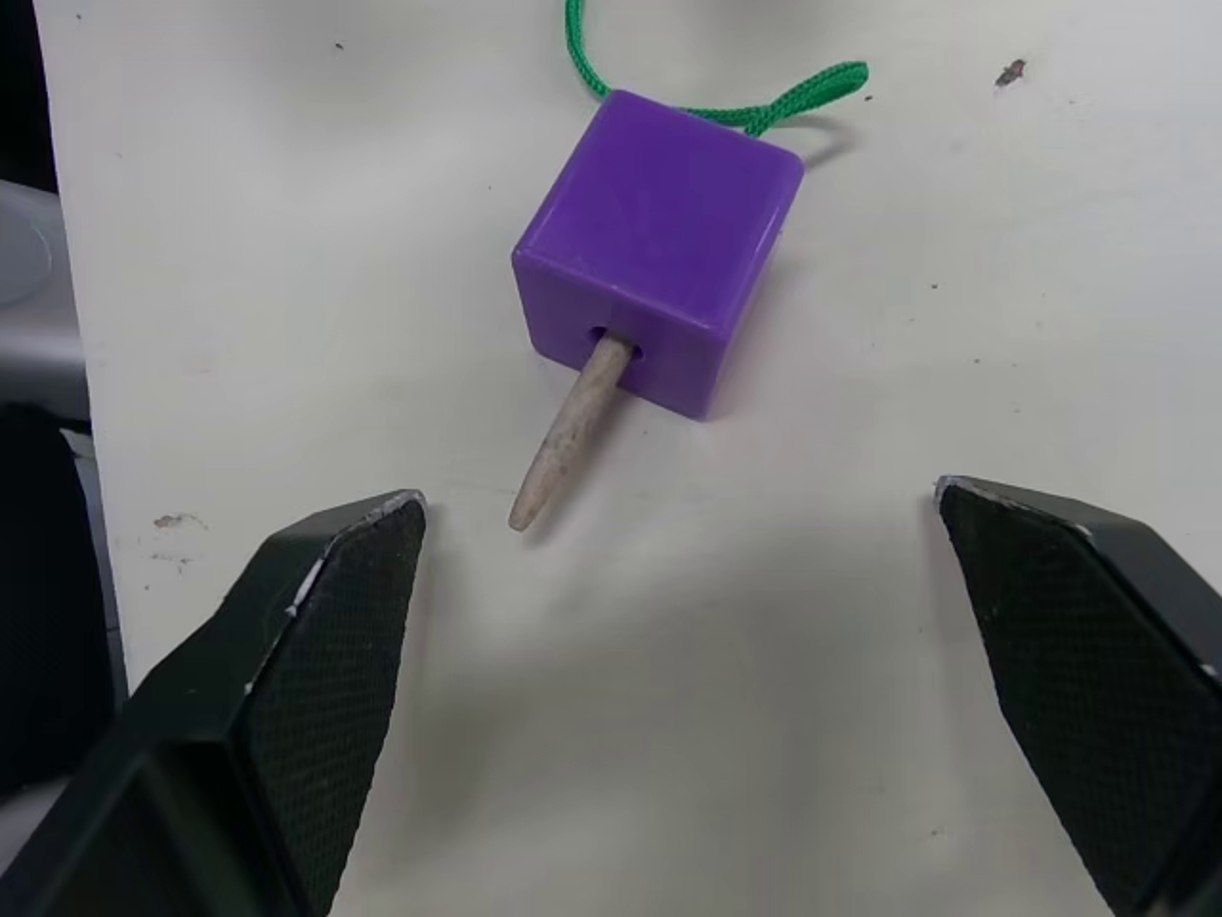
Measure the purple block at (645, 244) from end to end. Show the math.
Physical size ≈ 3.0 cm
Endpoints: (611, 330), (696, 119)
Size in pixels = √((696 − 611)² + (330 − 119)²) = 227 px
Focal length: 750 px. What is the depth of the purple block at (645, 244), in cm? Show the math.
Distance = focal length × physical size / size in pixels = 750 × 3.0 / 227 = 9.9 cm
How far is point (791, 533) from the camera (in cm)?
10.4
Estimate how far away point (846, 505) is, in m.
0.105
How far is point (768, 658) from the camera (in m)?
0.099
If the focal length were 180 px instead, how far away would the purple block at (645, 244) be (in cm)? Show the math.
Distance = focal length × physical size / size in pixels = 180 × 3.0 / 227 = 2.4 cm
